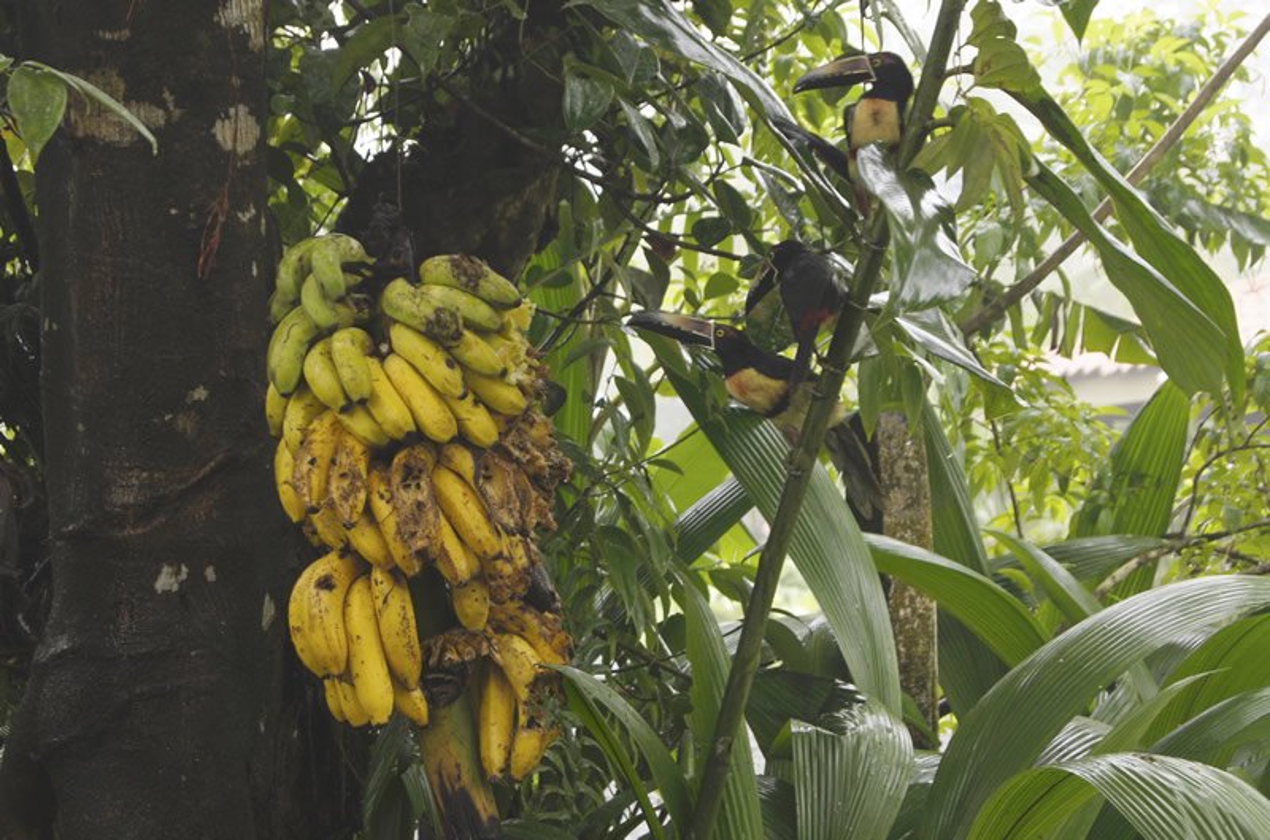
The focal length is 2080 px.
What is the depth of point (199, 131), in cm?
244.7
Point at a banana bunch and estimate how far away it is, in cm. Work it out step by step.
Position in the image: (418, 493)
Edges: (351, 240), (484, 774)
Size in pixels = sqrt((484 - 351)**2 + (774 - 240)**2) = 550 px
Physical size ~ 59.8 cm
Depth = focal length * physical size / size in pixels = 2080 * 59.8 / 550 = 226.2 cm
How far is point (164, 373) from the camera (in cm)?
242.7
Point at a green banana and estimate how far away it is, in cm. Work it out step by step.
Position in the image: (470, 278)
Edges: (423, 262), (519, 297)
Size in pixels = sqrt((519 - 423)**2 + (297 - 262)**2) = 102 px
Physical size ~ 11.4 cm
Depth = focal length * physical size / size in pixels = 2080 * 11.4 / 102 = 232.5 cm
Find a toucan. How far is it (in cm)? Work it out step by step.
Position in the image: (777, 397)
Edges: (643, 312), (878, 489)
Size in pixels = sqrt((878 - 643)**2 + (489 - 312)**2) = 294 px
Physical size ~ 36.1 cm
Depth = focal length * physical size / size in pixels = 2080 * 36.1 / 294 = 255.4 cm
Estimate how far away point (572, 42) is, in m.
2.70
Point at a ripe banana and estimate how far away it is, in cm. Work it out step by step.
Position in the image: (367, 653)
Edges: (356, 580), (378, 723)
Size in pixels = sqrt((378 - 356)**2 + (723 - 580)**2) = 145 px
Physical size ~ 15.6 cm
Depth = focal length * physical size / size in pixels = 2080 * 15.6 / 145 = 223.8 cm
